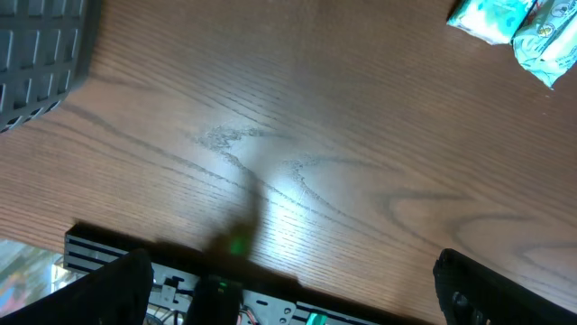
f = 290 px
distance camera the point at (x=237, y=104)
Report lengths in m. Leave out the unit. 0.310
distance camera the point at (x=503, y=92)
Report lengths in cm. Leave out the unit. 29.4
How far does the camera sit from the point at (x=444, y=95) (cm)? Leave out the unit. 29.8
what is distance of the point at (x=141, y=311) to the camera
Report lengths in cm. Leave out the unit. 9.3
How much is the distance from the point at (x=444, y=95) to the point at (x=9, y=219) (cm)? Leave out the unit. 55.3
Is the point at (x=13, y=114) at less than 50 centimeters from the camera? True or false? True.
